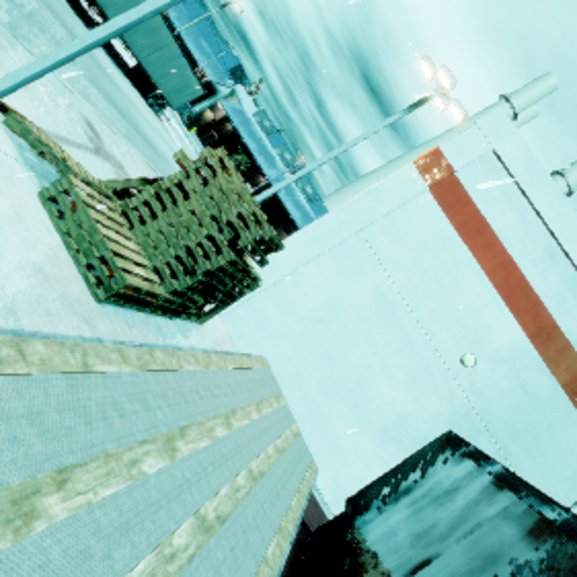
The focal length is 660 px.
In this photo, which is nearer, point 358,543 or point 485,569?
point 485,569

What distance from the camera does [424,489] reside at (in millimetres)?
11656

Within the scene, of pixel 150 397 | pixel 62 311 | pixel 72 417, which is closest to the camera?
pixel 72 417

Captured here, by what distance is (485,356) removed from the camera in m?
19.4

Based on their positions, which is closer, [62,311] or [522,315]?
[62,311]

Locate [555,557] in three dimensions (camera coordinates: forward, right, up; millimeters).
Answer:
(5971, 2456, -2414)

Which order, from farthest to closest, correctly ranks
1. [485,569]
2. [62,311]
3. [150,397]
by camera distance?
[62,311], [485,569], [150,397]

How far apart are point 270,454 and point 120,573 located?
4.74 m

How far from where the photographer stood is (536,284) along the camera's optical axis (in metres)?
19.5

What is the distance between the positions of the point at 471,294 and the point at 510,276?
4.44ft

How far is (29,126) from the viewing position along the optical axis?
35.3 feet

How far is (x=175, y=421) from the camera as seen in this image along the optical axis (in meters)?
5.12

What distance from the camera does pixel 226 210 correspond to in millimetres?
12101

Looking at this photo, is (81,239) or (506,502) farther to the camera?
(81,239)

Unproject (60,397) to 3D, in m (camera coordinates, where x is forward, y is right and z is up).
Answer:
(3.52, -1.09, -0.51)

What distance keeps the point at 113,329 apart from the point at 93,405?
645 cm

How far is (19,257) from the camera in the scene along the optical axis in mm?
8343

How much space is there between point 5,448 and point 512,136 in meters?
19.6

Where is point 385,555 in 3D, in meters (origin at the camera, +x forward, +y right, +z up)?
(9.55, 1.43, -3.68)

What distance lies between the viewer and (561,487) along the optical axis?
1877 centimetres

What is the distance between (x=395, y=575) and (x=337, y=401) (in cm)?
1133

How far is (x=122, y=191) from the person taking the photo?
13303 mm

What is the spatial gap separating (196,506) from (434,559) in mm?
4474
